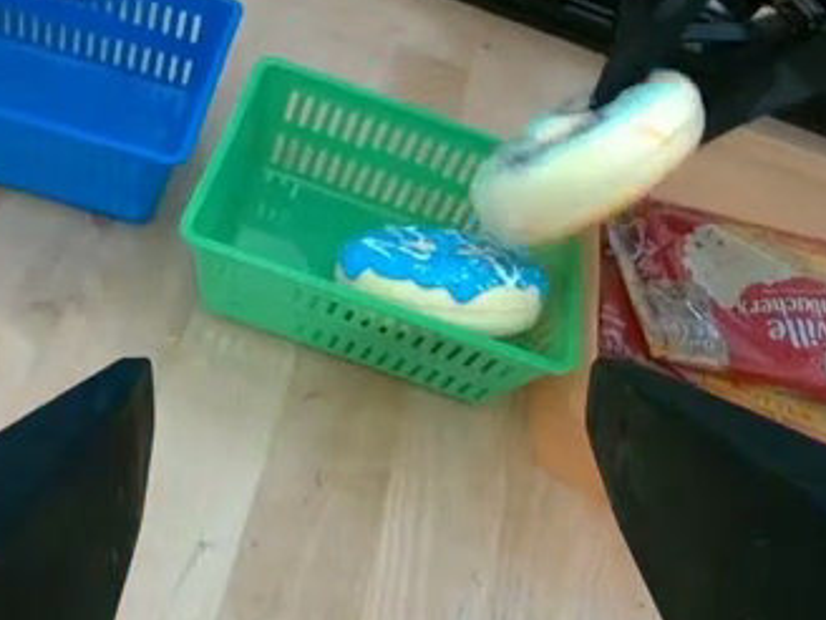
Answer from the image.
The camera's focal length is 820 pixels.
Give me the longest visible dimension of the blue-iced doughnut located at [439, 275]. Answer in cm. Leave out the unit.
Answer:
7.7
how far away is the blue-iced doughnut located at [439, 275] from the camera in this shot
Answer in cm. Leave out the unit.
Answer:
29.9
